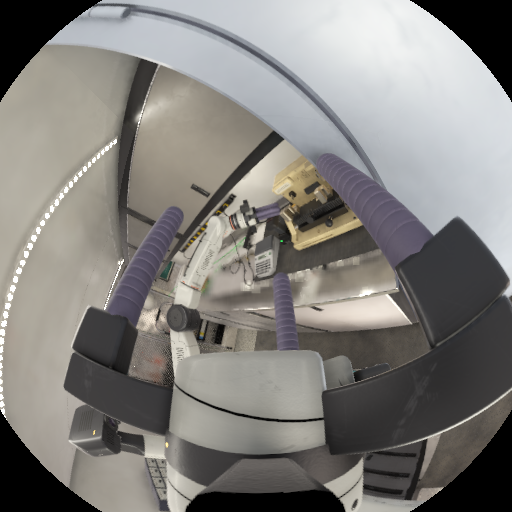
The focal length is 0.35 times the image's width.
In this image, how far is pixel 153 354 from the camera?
179.0 centimetres

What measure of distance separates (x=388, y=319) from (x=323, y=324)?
42.2 cm

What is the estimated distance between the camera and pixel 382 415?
1.8 centimetres

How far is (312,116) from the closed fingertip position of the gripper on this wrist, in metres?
0.087

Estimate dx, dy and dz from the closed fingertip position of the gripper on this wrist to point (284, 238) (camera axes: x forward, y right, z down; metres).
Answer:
(0.664, 0.126, -0.053)

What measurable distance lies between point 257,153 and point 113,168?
0.559 meters

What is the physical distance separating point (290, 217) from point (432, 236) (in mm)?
601

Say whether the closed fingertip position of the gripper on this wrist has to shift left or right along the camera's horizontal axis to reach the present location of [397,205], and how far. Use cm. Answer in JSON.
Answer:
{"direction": "right", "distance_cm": 4.1}

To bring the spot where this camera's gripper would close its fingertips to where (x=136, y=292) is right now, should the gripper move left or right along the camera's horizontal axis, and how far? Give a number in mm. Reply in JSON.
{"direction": "left", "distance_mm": 58}

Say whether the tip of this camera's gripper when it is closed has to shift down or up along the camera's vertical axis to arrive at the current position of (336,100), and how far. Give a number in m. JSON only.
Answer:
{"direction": "up", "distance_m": 0.064}

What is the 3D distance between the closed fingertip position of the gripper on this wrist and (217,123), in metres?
0.395

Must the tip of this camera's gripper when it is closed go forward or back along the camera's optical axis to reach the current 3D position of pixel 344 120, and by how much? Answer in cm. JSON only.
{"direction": "back", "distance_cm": 5.9}

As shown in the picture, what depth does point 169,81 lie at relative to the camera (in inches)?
9.74

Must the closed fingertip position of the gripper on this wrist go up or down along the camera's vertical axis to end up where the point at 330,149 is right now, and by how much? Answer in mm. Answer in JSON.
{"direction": "up", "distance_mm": 48}

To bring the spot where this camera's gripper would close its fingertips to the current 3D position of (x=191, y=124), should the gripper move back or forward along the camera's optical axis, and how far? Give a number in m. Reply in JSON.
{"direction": "forward", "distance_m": 0.228}

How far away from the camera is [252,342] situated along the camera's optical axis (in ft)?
7.424

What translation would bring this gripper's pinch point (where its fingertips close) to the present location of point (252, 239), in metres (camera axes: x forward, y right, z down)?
(0.995, -0.025, -0.078)

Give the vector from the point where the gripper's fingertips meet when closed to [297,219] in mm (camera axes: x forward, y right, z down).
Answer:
(510, 152, -109)

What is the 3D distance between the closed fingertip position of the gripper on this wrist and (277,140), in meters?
0.381

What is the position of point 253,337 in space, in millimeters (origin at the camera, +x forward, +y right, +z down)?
(2295, -34, 1117)
